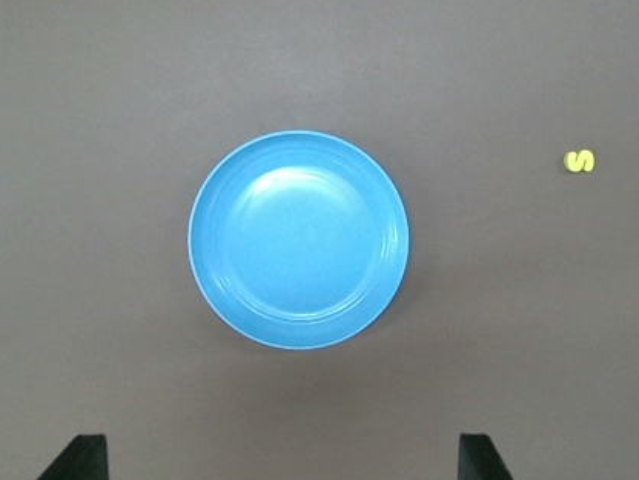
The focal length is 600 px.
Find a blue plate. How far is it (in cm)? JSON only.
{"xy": [298, 234], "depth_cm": 55.0}
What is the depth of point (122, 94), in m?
0.547
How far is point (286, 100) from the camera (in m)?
0.546
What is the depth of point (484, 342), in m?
0.565
